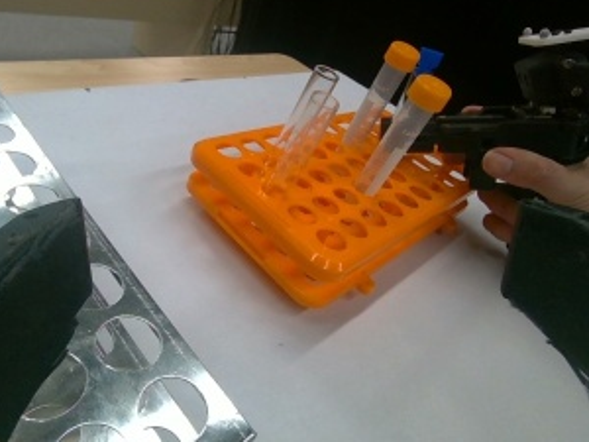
The orange cap seen at (428,93) width? A rough figure will do.
2 cm

